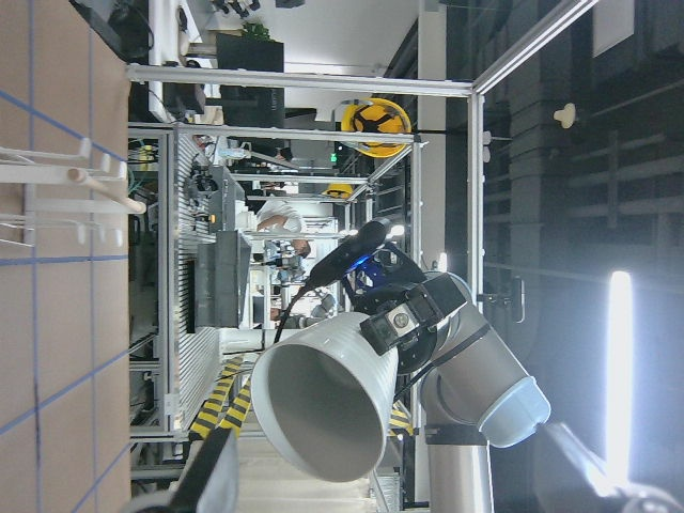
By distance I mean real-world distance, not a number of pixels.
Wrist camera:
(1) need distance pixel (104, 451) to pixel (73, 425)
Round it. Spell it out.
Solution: Nineteen centimetres
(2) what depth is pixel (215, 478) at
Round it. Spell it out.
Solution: Twelve centimetres
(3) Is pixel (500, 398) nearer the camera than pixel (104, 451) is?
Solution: Yes
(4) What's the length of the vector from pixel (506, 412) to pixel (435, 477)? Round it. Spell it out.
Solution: Sixteen centimetres
